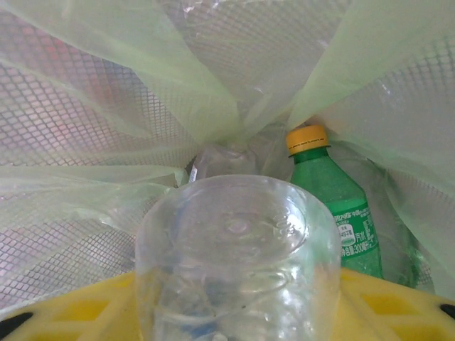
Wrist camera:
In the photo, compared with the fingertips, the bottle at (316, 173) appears higher.
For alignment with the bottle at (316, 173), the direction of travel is right.
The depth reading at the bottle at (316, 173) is 7.8 inches.
